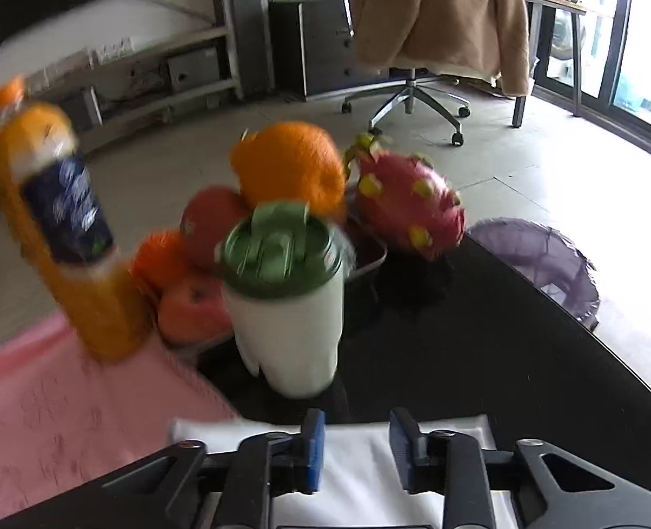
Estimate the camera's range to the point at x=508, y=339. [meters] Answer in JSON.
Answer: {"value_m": 0.37}
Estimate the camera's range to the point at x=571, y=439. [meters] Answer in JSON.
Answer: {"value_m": 0.28}
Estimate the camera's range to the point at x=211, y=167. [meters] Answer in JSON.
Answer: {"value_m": 1.55}
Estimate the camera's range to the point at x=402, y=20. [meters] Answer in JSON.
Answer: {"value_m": 1.13}
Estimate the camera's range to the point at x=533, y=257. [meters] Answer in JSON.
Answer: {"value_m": 0.67}
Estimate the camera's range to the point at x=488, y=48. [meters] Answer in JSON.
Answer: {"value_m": 1.25}
